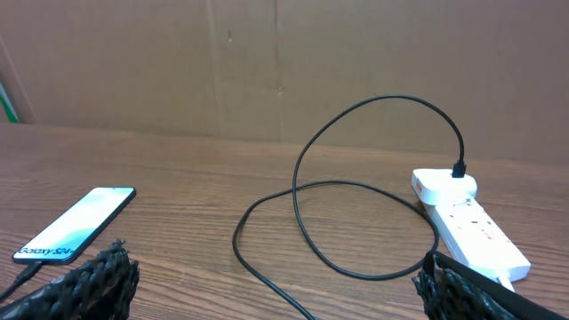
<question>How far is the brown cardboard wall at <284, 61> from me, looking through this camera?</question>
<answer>The camera is 57 cm from the brown cardboard wall at <284, 61>.</answer>
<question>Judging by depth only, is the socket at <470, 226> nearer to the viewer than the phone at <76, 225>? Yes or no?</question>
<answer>yes</answer>
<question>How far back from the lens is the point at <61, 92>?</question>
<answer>I'd say 76 cm.</answer>
